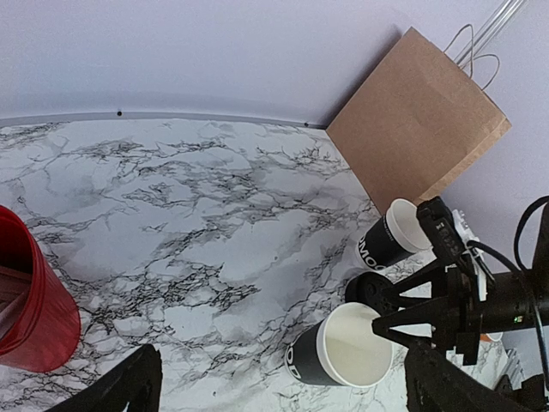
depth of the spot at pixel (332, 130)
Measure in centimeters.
I'd estimate 64.1 centimeters.
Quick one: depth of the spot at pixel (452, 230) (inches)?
It's 7.7 inches away.
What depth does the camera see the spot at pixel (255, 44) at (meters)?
That's 0.438 meters.
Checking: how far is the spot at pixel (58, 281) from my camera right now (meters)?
I'd say 0.194 meters.
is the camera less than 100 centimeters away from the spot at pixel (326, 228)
yes
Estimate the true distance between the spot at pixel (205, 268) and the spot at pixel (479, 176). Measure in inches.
My estimate is 27.8 inches.
